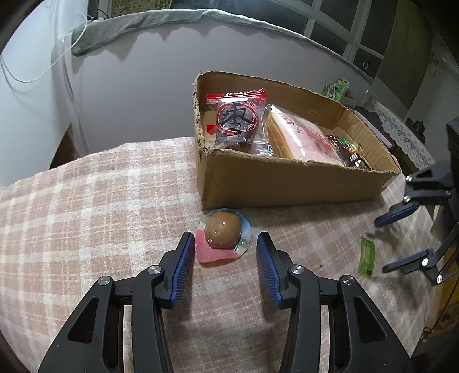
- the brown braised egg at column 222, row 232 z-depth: 120 mm
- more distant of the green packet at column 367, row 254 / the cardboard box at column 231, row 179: The green packet
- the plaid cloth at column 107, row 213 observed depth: 125 mm
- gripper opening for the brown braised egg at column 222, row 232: 26 mm
